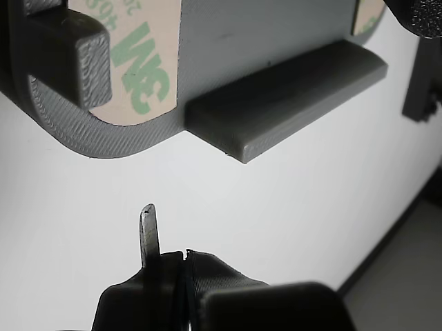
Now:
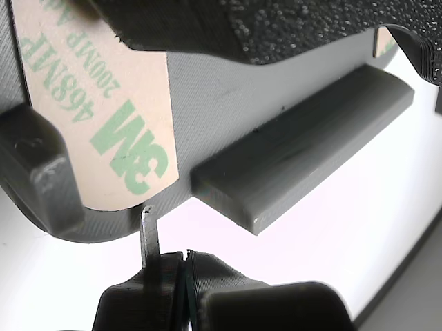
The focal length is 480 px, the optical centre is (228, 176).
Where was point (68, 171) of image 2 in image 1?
[106, 48]
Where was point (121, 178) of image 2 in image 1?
[129, 94]
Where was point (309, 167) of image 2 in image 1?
[293, 111]
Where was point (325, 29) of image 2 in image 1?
out of view
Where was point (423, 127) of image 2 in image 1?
[387, 128]
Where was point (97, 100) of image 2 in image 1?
[120, 15]
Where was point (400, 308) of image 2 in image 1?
[354, 311]
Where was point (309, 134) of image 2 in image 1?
[293, 85]
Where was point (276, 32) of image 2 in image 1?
out of view
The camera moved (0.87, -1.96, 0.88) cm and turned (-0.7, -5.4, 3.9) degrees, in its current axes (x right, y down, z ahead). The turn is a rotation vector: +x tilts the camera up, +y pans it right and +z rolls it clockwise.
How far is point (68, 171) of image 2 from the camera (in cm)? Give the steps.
Same point in image 1: (106, 48)
Lens distortion: too large to triangulate
Depth ≈ 6.4 cm
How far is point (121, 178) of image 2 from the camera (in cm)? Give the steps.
Same point in image 1: (129, 94)
Lens distortion: small
With the camera's turn undone = (129, 94) rotated by (0.7, 5.4, -3.9) degrees = (170, 95)
Disparity in y = 95 − 178 = -83 px
Pixels from centre = 95 − 176 = -81 px
Depth = (focal length × move down − pixels from centre × move ahead) ÷ disparity = (480 × (-1.96) − (-81) × 0.88) ÷ (-83) = (-940.8 − (-71.28)) ÷ (-83) = -869.52 ÷ (-83) = 10.5 cm
